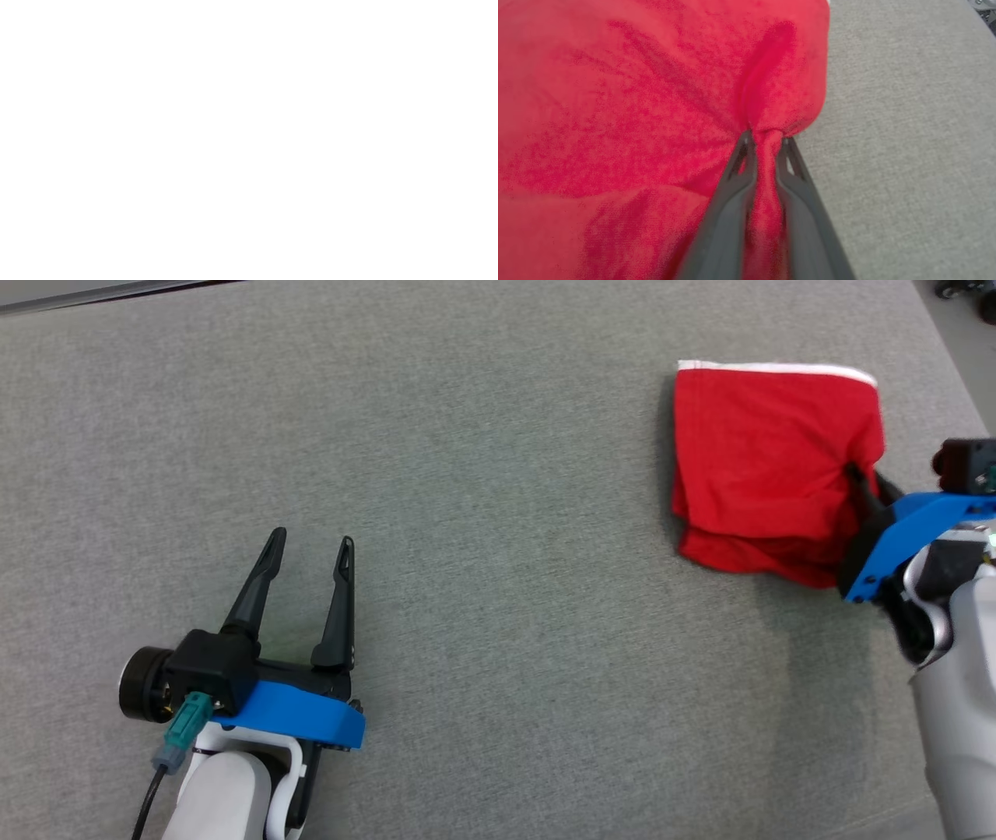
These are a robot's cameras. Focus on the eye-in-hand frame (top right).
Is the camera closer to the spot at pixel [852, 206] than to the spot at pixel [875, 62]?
yes

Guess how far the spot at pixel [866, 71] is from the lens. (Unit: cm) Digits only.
14.0

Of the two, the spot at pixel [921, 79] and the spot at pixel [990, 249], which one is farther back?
spot at pixel [921, 79]

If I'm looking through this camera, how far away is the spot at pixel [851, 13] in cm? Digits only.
15.5

